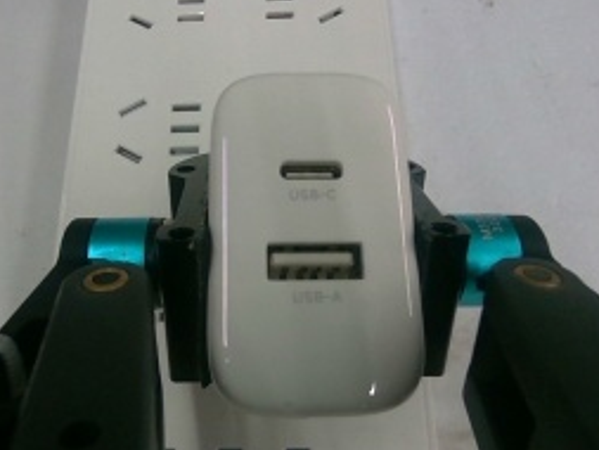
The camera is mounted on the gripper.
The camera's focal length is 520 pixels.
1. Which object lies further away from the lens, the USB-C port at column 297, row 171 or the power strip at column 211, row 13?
the power strip
